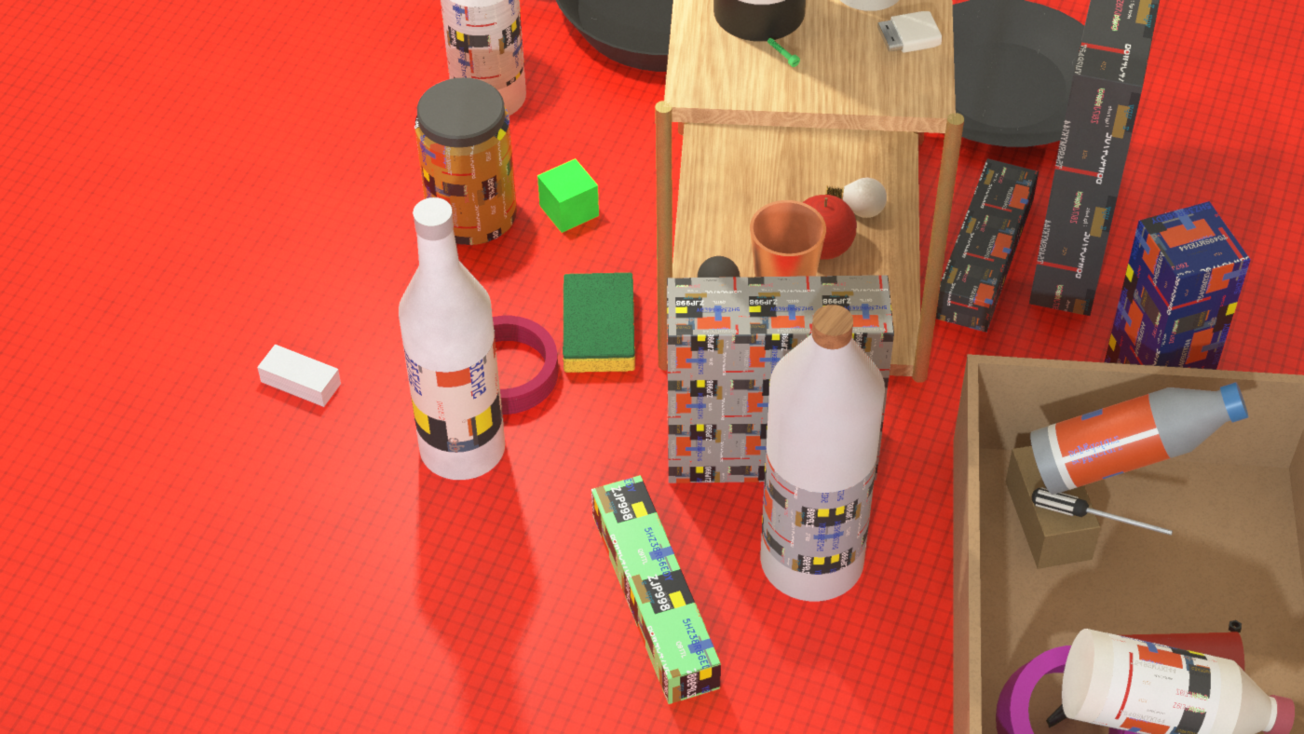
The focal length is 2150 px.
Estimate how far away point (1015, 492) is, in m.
1.84
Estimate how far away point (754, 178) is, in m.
2.09
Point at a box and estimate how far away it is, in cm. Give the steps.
Position in the image: (1093, 152)
Edge pixels: (1060, 145), (1125, 158)
Span in pixels = √((1125 − 1060)² + (158 − 145)²) = 66 px
Physical span ≈ 5.6 cm
Depth = focal length × physical span ÷ span in pixels = 2150 × 5.6 ÷ 66 = 182.4 cm
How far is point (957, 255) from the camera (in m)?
1.99
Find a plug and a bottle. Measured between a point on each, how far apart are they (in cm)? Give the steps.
Plug: pixel (910, 32), depth ≈ 174.6 cm
Bottle: pixel (821, 461), depth ≈ 164.9 cm
Difference in the image plane ≈ 35.3 cm
Depth difference = 174.6 − 164.9 = 9.7 cm
Total distance = √(difference in the image plane² + depth difference²) = √(35.3² + 9.7²) = 36.6 cm
